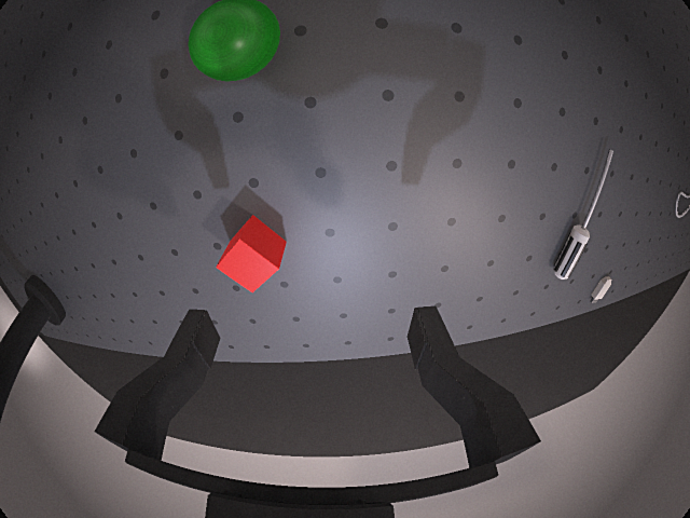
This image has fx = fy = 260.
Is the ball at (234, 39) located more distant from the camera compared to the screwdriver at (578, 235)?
No.

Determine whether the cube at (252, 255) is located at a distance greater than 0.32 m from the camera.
No.

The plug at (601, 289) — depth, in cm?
The camera is 21.4 cm from the plug at (601, 289).

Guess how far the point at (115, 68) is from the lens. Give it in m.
The point at (115, 68) sits about 0.091 m away.

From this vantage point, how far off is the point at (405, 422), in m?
Looks like 2.343 m.

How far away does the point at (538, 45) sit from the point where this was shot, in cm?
About 9.3 cm.

